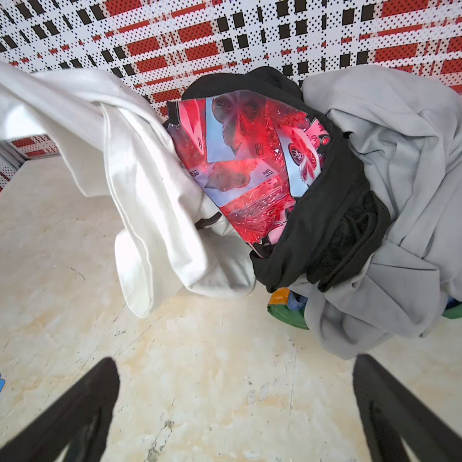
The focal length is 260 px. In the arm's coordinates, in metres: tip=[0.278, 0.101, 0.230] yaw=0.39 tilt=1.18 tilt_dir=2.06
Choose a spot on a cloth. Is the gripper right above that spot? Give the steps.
Cloth: at (121, 160)
Where the gripper would land: (288, 426)
Offset right in the picture ≈ -0.081 m
Offset up in the picture ≈ 0.131 m
Picture right, in the arm's axes = (cos(yaw), sin(yaw)) = (cos(0.39), sin(0.39)) = (0.925, 0.380)
Picture up, in the arm's axes = (-sin(yaw), cos(yaw)) = (-0.380, 0.925)
Move = offset right * picture right + offset up * picture up = -0.081 * (0.925, 0.380) + 0.131 * (-0.380, 0.925) = (-0.125, 0.090) m
Target = tip + move = (0.278, 0.101) + (-0.125, 0.090) = (0.153, 0.191) m
Length of the move = sqrt((-0.125)^2 + 0.090^2) = 0.154 m
Lined up (within 0.02 m)? 0.154 >= 0.02, so no
